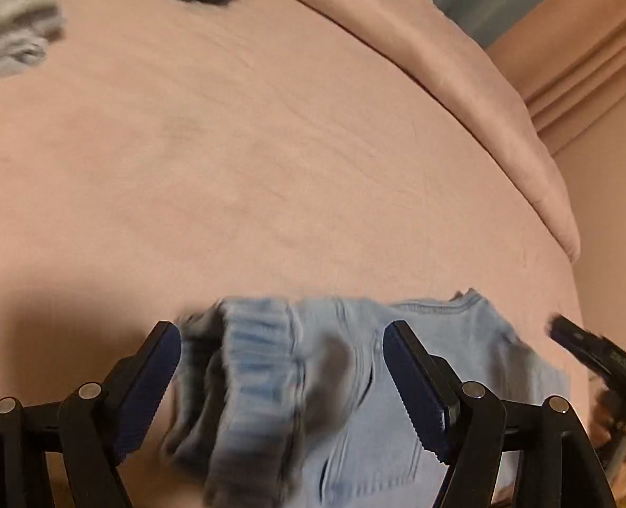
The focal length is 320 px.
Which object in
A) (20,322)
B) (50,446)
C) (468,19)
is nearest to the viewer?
(50,446)

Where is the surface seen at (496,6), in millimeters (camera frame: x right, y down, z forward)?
(683, -853, 767)

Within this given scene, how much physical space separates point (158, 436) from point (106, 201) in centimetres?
12.4

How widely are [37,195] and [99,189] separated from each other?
3.7 centimetres

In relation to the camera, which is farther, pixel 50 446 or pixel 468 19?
pixel 468 19

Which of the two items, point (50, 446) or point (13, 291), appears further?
point (13, 291)

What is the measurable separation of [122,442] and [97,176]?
0.483 feet

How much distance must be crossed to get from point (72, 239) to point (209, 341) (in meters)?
0.087

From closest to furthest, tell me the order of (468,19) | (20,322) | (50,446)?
(50,446), (20,322), (468,19)

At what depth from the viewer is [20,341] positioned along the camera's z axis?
0.098m

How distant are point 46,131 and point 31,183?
0.038 metres

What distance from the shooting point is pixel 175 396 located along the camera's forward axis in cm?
13.0

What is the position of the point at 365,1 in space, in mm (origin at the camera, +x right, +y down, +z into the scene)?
(81, -340, 343)

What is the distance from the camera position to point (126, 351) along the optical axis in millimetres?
127

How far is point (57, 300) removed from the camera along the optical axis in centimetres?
11.6

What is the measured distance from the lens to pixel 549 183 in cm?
47.4

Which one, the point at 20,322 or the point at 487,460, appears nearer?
the point at 487,460

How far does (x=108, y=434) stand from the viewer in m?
0.057

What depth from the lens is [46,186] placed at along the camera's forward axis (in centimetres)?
12.9

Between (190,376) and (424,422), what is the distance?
0.103m

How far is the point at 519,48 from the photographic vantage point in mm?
874

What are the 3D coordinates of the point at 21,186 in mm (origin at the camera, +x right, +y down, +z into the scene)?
(-155, -34, 119)

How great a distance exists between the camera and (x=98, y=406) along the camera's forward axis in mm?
60
